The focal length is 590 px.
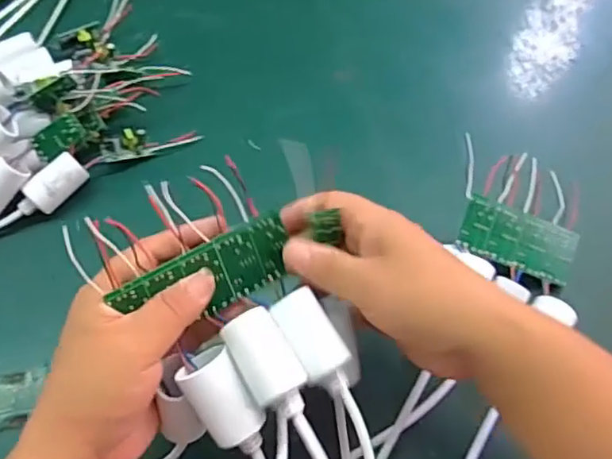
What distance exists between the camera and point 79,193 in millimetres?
440

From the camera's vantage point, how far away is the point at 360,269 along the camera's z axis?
304mm

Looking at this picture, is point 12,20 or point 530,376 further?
point 12,20

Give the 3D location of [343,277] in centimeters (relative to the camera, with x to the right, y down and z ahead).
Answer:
(1.9, 2.5, 30.6)

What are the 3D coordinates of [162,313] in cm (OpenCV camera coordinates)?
(-7.0, 4.1, 28.7)

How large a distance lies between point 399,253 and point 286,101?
0.754ft

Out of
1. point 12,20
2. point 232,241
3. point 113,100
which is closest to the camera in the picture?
point 232,241

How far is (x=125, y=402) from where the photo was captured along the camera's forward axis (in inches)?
10.78

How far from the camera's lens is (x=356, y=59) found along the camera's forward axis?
51.2cm

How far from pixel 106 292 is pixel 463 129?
1.028 ft

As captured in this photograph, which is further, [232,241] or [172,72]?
[172,72]

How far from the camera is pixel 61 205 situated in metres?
0.432

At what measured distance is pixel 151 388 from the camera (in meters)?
0.284

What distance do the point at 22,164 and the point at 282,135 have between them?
198 millimetres

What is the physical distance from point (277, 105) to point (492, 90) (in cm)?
18.1

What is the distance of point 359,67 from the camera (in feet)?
1.666

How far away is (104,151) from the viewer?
17.91 inches

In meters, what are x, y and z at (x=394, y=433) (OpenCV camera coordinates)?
(0.051, 0.117, 0.345)

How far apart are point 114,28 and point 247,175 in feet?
0.645

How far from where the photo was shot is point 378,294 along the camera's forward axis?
11.85 inches

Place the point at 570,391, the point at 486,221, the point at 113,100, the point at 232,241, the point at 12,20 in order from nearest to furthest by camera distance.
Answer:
the point at 570,391
the point at 232,241
the point at 486,221
the point at 113,100
the point at 12,20

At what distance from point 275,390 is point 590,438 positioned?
14.4cm

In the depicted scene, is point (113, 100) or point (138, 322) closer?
point (138, 322)
